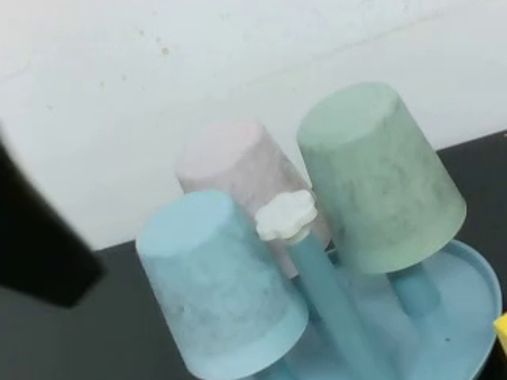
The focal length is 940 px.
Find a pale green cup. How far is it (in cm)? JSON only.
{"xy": [381, 176], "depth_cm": 46.9}
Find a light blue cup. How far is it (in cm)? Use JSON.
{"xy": [220, 290], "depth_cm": 46.1}
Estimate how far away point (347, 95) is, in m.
0.492
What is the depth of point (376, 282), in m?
0.586
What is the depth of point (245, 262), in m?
0.459
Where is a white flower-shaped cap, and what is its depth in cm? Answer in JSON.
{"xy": [286, 217], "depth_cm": 43.7}
